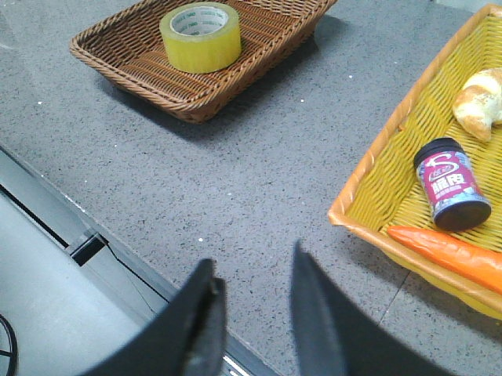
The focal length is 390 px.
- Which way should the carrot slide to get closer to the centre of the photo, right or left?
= left
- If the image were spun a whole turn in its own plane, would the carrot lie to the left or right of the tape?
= right
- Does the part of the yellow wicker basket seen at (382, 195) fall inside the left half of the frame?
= no
